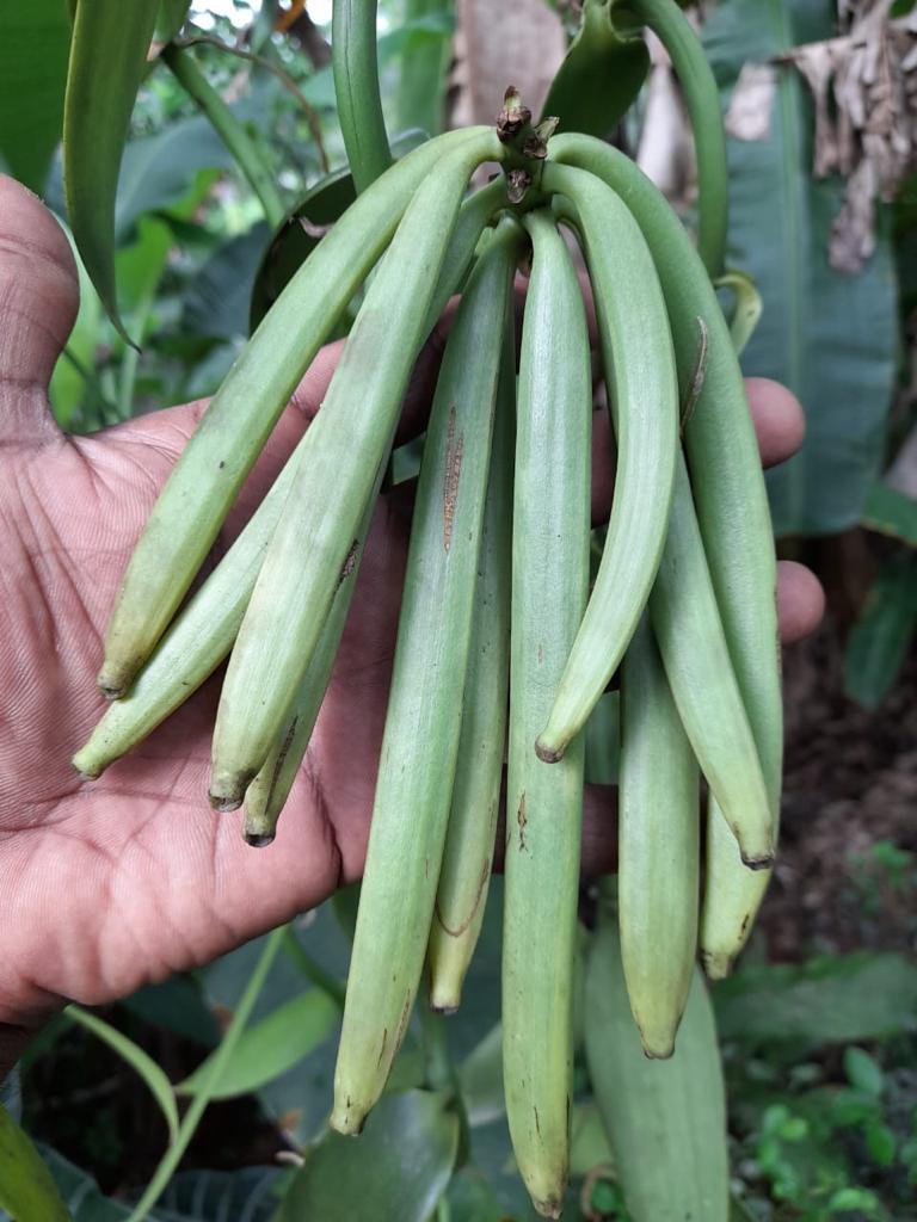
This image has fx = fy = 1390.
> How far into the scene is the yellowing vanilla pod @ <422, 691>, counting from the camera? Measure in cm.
25.2
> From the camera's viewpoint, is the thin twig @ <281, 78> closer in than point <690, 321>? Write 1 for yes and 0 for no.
0
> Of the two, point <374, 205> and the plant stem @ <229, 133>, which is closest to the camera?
point <374, 205>
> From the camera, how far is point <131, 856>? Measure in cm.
31.3
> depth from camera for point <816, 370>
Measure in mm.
448
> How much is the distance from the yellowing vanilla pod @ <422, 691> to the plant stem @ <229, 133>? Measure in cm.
14.9
